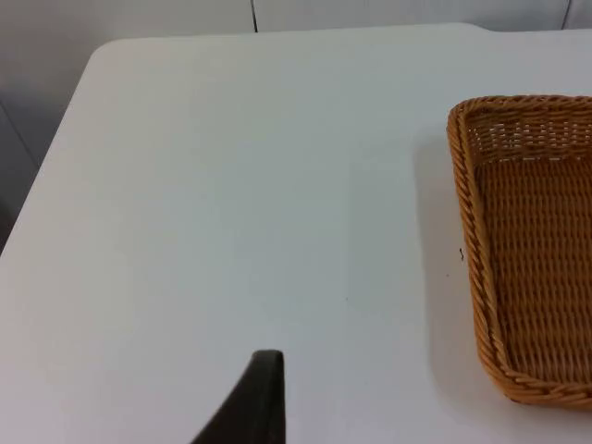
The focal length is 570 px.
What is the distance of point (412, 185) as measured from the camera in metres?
0.55

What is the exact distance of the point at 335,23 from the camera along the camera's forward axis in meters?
0.73

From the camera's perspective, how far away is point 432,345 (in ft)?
1.44

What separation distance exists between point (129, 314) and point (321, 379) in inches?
6.62

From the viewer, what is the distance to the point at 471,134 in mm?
535

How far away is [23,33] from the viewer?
73.1 centimetres

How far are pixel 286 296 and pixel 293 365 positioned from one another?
0.06 metres

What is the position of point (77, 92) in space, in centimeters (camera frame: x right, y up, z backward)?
(-26.4, 16.6, -68.0)

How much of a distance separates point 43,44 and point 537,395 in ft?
2.32

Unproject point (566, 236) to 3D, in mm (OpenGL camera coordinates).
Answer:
(227, -3, -486)

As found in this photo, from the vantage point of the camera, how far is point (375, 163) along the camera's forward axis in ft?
1.89

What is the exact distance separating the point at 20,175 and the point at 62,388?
599 mm

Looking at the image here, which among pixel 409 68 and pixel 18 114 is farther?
pixel 18 114

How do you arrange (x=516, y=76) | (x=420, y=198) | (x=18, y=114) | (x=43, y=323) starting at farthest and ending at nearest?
(x=18, y=114) → (x=516, y=76) → (x=420, y=198) → (x=43, y=323)

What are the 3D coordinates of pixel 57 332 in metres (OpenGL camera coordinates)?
(-0.195, -0.081, -0.463)

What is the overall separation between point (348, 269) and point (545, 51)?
1.335 feet

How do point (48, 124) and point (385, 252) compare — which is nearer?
point (385, 252)

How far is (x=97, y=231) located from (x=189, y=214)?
0.09 meters

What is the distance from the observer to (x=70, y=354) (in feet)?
1.47

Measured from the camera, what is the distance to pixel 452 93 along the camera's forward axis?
644mm

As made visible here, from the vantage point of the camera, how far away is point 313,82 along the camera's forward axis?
26.45 inches

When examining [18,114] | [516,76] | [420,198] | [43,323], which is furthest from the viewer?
[18,114]

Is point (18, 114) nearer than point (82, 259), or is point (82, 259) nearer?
point (82, 259)
